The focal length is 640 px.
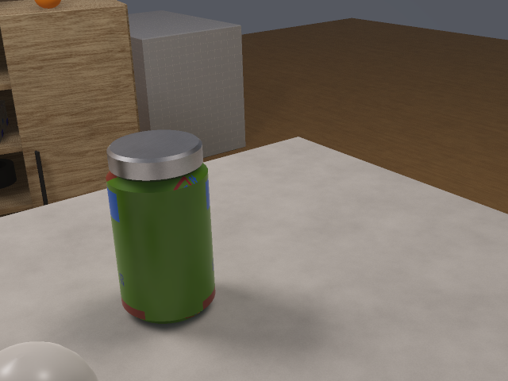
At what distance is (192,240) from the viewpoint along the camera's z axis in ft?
1.329

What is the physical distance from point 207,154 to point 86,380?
2.508m

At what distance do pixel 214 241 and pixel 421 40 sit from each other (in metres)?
4.983

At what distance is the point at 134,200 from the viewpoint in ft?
1.267

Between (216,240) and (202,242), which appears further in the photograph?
(216,240)

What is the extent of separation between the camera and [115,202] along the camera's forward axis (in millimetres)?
396

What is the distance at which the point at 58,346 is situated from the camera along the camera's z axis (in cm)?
30.7

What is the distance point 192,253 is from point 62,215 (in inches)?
8.92

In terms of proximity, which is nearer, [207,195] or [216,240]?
[207,195]

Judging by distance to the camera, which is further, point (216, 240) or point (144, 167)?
point (216, 240)

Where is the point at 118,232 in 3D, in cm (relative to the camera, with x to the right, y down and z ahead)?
(-8.5, 2.6, 40.5)

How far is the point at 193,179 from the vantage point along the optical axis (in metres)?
0.395

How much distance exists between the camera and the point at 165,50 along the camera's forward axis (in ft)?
8.264

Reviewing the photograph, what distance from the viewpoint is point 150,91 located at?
253.4 cm

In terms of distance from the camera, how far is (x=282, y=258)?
50.3cm

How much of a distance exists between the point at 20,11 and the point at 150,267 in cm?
124.8

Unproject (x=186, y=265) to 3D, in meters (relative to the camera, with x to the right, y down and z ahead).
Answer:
(-0.042, 0.048, 0.408)
